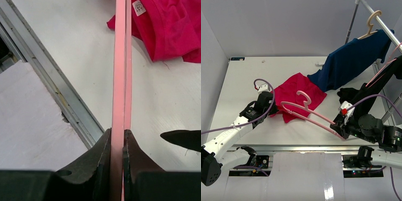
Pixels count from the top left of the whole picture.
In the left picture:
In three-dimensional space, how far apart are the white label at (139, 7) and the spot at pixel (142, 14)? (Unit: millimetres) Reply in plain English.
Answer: Roughly 15 millimetres in a straight line.
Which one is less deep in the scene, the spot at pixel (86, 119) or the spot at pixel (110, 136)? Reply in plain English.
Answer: The closer one is the spot at pixel (110, 136).
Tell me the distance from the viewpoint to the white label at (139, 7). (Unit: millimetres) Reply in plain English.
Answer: It's roughly 403 millimetres from the lens.
